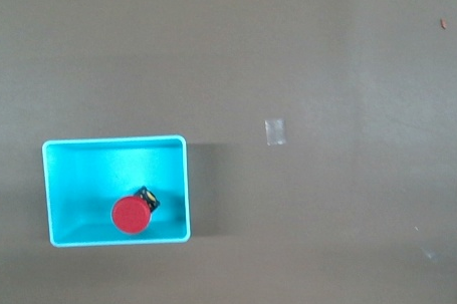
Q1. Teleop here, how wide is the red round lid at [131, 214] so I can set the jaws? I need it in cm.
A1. 3.7 centimetres

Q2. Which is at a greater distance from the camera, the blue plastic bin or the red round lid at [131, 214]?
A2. the blue plastic bin

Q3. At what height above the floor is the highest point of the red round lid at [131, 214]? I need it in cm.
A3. 7.8 centimetres

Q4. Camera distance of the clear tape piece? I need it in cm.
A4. 45.9 centimetres

